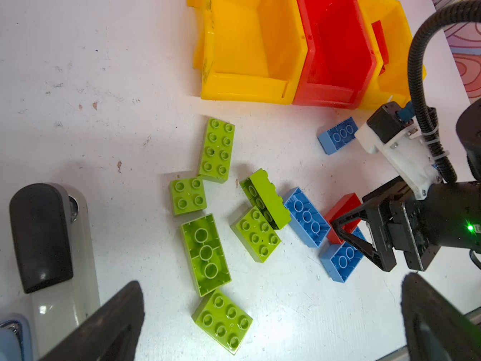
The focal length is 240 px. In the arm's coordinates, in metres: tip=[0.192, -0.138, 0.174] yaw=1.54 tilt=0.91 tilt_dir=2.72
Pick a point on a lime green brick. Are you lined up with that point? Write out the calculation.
Lime green brick: pixel (254, 230)
Spot straight below the gripper: (182, 271)
Offset right in the image ≈ 0.067 m
Offset up in the image ≈ 0.036 m
Image right, in the arm's axes = (cos(yaw), sin(yaw)) = (cos(1.54), sin(1.54)) = (0.031, 1.000)
Image up, in the arm's axes = (-sin(yaw), cos(yaw)) = (-1.000, 0.031)
Move = offset right × image right + offset up × image up = 0.067 × (0.031, 1.000) + 0.036 × (-1.000, 0.031) = (-0.034, 0.068) m
Goal = tip + move = (0.192, -0.138) + (-0.034, 0.068) = (0.158, -0.070) m
Length of the move = √((-0.034)² + 0.068²) = 0.076 m
Lined up (within 0.02 m)? 0.076 ≥ 0.02, so no
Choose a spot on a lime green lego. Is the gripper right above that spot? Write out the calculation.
Lime green lego: pixel (220, 317)
Spot straight below the gripper: (182, 271)
Offset right in the image ≈ 0.034 m
Offset up in the image ≈ -0.037 m
Image right, in the arm's axes = (cos(yaw), sin(yaw)) = (cos(1.54), sin(1.54)) = (0.031, 1.000)
Image up, in the arm's axes = (-sin(yaw), cos(yaw)) = (-1.000, 0.031)
Move = offset right × image right + offset up × image up = 0.034 × (0.031, 1.000) + (-0.037) × (-1.000, 0.031) = (0.038, 0.033) m
Goal = tip + move = (0.192, -0.138) + (0.038, 0.033) = (0.230, -0.105) m
Length of the move = √(0.038² + 0.033²) = 0.050 m
Lined up (within 0.02 m)? 0.050 ≥ 0.02, so no
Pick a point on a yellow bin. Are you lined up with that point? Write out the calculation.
Yellow bin: pixel (251, 50)
Spot straight below the gripper: (182, 271)
Offset right in the image ≈ 0.067 m
Offset up in the image ≈ 0.271 m
Image right, in the arm's axes = (cos(yaw), sin(yaw)) = (cos(1.54), sin(1.54)) = (0.031, 1.000)
Image up, in the arm's axes = (-sin(yaw), cos(yaw)) = (-1.000, 0.031)
Move = offset right × image right + offset up × image up = 0.067 × (0.031, 1.000) + 0.271 × (-1.000, 0.031) = (-0.269, 0.075) m
Goal = tip + move = (0.192, -0.138) + (-0.269, 0.075) = (-0.077, -0.063) m
Length of the move = √((-0.269)² + 0.075²) = 0.279 m
Lined up (within 0.02 m)? 0.279 ≥ 0.02, so no
